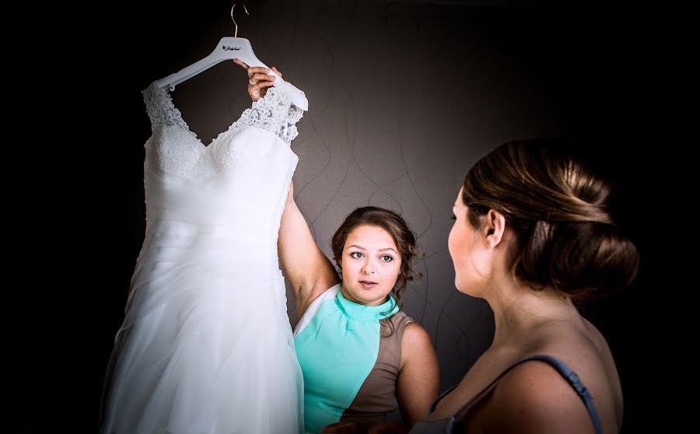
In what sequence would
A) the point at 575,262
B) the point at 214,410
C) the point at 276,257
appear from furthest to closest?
the point at 276,257
the point at 214,410
the point at 575,262

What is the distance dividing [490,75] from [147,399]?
1.33 metres

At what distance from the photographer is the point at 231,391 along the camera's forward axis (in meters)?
1.04

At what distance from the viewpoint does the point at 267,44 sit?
5.38 ft

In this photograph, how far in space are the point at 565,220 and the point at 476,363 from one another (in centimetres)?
31

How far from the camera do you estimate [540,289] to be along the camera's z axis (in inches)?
30.6

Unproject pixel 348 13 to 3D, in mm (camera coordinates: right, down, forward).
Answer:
(-6, -675, 1630)

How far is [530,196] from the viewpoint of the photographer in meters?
0.75

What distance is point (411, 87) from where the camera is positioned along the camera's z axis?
162 centimetres

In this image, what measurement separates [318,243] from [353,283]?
368 millimetres

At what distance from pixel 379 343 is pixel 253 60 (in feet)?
2.63

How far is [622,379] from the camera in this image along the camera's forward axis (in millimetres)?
1287

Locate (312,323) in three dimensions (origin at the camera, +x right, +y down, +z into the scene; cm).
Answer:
(-10, 29, 134)

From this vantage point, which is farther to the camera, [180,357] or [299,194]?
[299,194]

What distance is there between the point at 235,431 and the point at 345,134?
97cm

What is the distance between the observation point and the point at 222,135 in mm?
1212

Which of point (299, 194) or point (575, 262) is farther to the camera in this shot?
point (299, 194)

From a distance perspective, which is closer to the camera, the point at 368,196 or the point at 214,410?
the point at 214,410

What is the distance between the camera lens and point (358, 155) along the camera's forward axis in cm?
163

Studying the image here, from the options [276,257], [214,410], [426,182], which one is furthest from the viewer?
[426,182]

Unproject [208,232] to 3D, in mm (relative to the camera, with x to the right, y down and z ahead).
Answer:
(-342, 39, 1190)

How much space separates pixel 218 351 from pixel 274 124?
1.82 feet

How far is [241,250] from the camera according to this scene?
1.19 m
